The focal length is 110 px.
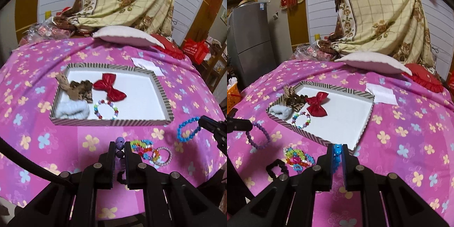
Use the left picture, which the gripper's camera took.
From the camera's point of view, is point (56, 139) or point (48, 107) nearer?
point (56, 139)

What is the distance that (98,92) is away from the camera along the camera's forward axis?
1.066 feet

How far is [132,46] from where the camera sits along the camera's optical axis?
575mm

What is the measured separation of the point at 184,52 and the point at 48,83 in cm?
146.8

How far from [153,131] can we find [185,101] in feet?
0.81

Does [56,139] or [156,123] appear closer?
[56,139]

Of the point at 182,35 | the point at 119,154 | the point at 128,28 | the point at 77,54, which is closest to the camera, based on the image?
the point at 119,154

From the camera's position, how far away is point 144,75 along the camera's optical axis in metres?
0.41

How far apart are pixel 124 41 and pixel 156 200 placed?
2.132 ft

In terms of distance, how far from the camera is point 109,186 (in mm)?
63

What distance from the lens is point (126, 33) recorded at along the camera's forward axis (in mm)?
456

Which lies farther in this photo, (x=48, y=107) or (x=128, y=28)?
(x=128, y=28)

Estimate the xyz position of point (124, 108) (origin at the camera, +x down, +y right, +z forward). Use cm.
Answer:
(-1.5, 3.2, 30.8)

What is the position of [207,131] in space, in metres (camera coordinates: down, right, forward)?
(0.073, 0.398, 0.322)

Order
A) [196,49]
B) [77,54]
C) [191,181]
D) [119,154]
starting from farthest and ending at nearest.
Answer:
1. [196,49]
2. [77,54]
3. [191,181]
4. [119,154]

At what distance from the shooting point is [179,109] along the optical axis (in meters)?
0.35

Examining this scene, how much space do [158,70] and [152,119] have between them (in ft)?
0.98

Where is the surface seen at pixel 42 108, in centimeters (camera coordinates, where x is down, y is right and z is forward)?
(-1.6, -20.8, 26.3)

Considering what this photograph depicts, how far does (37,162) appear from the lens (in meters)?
0.19

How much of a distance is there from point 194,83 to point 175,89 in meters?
0.25

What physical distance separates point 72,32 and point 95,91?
73.7cm

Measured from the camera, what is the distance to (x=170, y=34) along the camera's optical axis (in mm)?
834

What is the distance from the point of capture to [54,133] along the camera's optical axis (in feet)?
0.78
